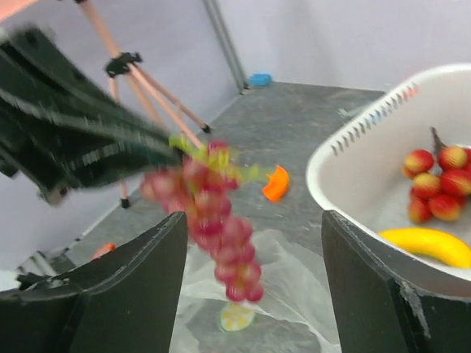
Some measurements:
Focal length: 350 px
<question>what depth is the plastic bag located at (x=296, y=302) at</question>
<answer>Maybe 0.498 meters.</answer>
<question>How far ahead of the fingertips is the orange-red fruit located at (x=454, y=179), measured along the gripper's pointing direction?</question>
<answer>The orange-red fruit located at (x=454, y=179) is 0.211 meters ahead.</answer>
<question>Is the orange-red fruit located at (x=454, y=179) left or right of the gripper, and by how much?</question>
<answer>From here, 0.262 meters right.</answer>
<question>How far must I translate sideways so my jaws align with the plastic bag located at (x=296, y=302)?</question>
<answer>About 0.056 meters right.</answer>
